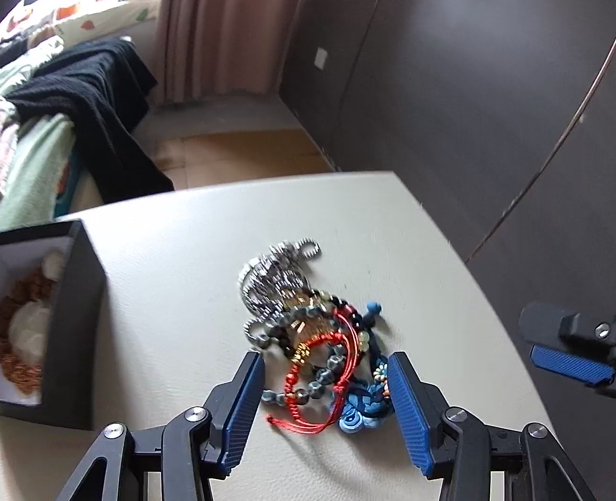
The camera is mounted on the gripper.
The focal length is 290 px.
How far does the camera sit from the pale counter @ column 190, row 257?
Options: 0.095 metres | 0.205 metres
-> 0.205 metres
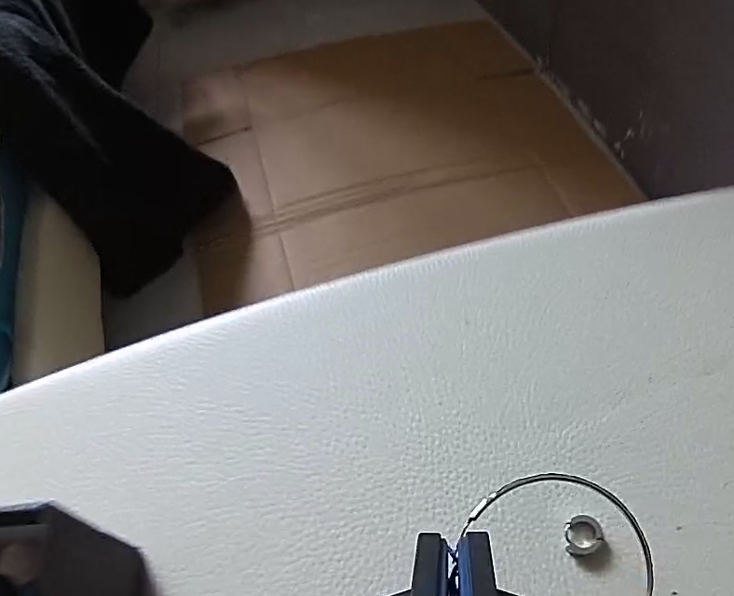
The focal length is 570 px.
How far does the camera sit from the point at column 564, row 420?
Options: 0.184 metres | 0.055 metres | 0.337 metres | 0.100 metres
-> 0.184 metres
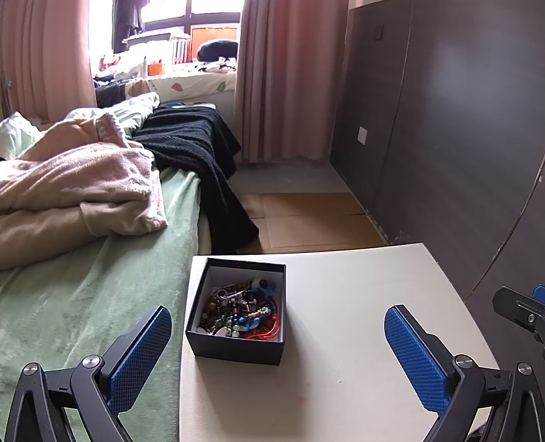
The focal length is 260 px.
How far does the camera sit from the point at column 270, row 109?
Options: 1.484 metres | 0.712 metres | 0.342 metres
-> 1.484 metres
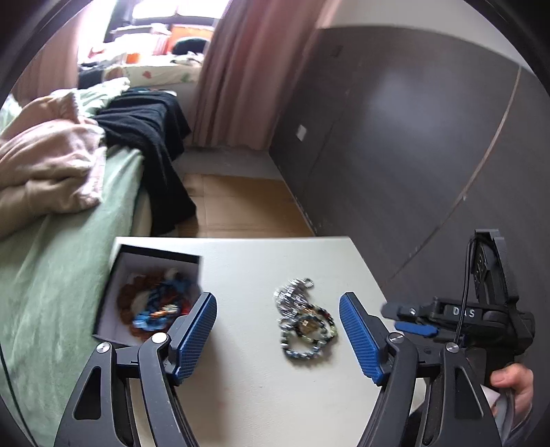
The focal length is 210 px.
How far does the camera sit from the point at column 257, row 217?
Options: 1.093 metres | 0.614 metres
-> 1.093 metres
